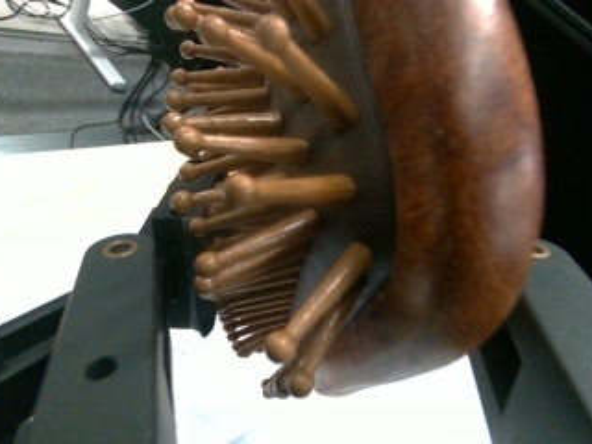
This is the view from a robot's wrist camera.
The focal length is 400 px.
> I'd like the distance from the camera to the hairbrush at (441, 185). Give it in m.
0.055 m
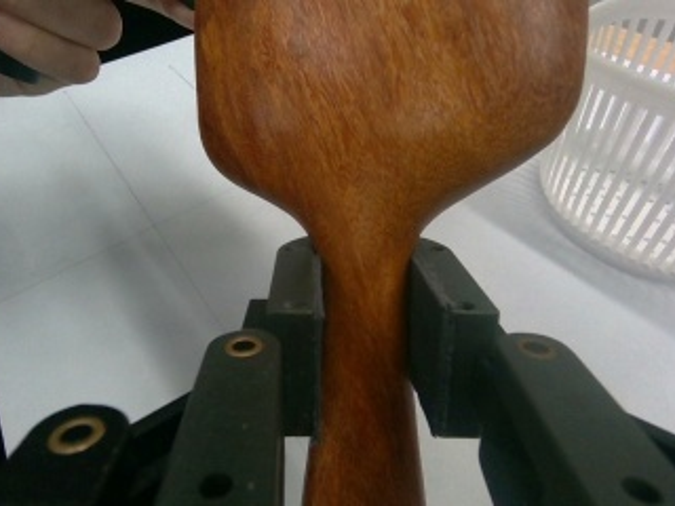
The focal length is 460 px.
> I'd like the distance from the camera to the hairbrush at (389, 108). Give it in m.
0.084 m
